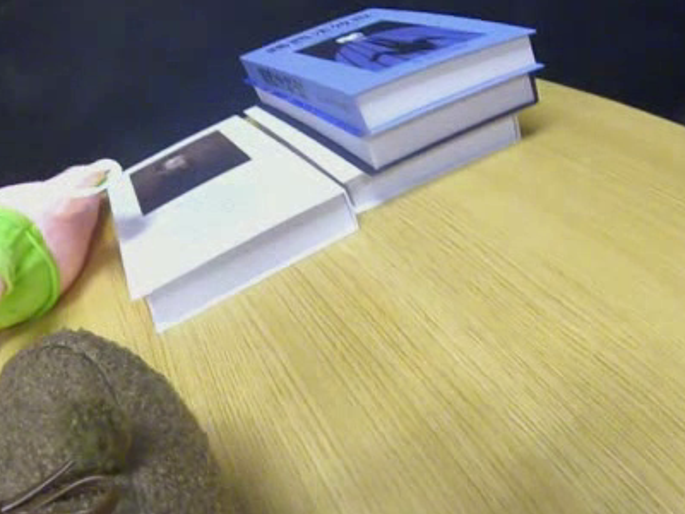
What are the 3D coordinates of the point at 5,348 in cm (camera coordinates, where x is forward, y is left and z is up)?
(40.6, 28.1, -8.1)

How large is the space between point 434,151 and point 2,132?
52.3 centimetres

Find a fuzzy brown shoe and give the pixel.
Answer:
(95, 492)

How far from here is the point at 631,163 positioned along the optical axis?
0.37m

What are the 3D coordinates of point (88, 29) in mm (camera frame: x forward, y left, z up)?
(587, 283, 334)

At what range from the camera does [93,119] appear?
0.65 meters

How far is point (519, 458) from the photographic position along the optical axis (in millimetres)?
218

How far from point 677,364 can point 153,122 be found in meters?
0.66

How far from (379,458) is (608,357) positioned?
4.90 inches

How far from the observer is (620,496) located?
0.618ft

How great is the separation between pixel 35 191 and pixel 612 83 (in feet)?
3.01

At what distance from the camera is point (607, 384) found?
23.5cm

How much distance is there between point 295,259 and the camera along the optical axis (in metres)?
0.39

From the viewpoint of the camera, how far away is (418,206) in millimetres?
399

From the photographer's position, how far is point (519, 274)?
31.3cm

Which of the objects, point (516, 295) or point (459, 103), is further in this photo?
point (459, 103)

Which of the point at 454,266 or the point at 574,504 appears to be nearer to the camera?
the point at 574,504

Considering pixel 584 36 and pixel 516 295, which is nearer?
pixel 516 295
